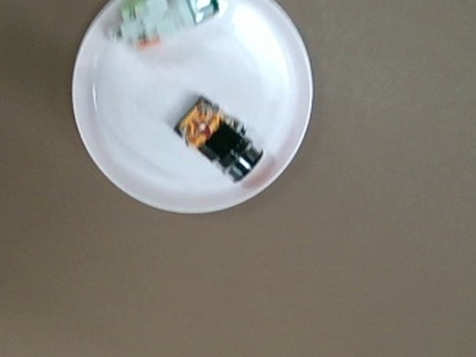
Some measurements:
Operator: If this photo were turned upside down, which would then appear higher in it: the small white-and-green component seen at column 171, row 13 or the orange switch seen at column 219, row 137?
Robot: The orange switch
Operator: If detections are sorted by top-left-origin y in descending order, which comes first, the orange switch seen at column 219, row 137 or the small white-and-green component seen at column 171, row 13?
Robot: The orange switch
